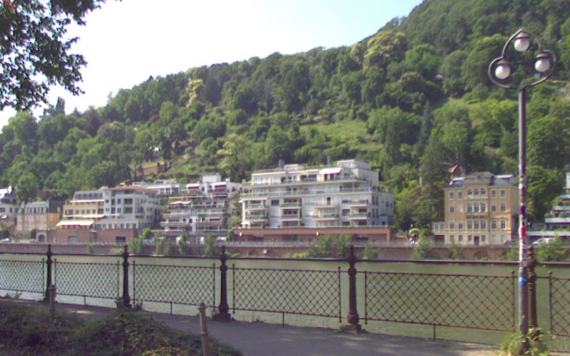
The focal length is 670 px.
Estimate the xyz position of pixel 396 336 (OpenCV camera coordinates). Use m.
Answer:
(1.61, 2.28, 10.15)

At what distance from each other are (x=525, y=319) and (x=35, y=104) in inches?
734

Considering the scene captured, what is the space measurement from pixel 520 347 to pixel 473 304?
37.5 inches

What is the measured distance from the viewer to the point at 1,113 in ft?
75.9

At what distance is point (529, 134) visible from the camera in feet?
28.9

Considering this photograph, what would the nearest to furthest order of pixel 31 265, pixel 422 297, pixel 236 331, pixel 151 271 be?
pixel 422 297
pixel 236 331
pixel 151 271
pixel 31 265

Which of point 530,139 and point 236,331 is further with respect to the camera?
point 236,331

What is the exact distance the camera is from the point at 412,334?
10576 mm

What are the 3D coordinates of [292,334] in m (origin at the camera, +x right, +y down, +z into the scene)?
(0.09, 2.30, 10.11)

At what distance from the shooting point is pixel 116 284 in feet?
43.1

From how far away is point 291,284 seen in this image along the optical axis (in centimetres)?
1096

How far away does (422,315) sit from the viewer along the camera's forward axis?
9.81m

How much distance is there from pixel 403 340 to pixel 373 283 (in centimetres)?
95

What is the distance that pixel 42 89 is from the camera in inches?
865

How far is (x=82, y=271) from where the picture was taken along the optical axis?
13.7m

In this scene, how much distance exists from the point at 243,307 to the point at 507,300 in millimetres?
4269

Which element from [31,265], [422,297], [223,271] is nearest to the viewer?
[422,297]

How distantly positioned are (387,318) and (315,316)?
1.16m

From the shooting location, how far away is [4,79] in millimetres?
22058

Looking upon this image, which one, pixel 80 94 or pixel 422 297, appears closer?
pixel 422 297

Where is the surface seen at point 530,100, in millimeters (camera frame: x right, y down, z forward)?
(2913, -887, 8797)

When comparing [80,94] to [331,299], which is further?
[80,94]

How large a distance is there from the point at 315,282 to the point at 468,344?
2529mm
